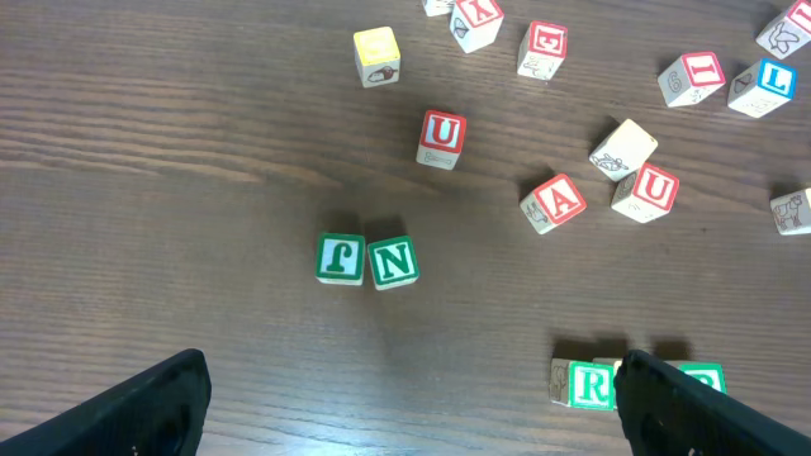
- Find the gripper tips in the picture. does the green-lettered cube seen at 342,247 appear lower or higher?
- The green-lettered cube seen at 342,247 is higher in the picture.
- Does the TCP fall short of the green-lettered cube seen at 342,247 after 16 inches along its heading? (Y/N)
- N
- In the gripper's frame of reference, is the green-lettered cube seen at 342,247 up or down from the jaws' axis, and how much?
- Go 2.3 inches down.
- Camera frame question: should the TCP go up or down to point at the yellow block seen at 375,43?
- That's a move up.
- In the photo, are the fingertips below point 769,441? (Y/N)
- N.
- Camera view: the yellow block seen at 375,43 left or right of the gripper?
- Left, judging by the image.
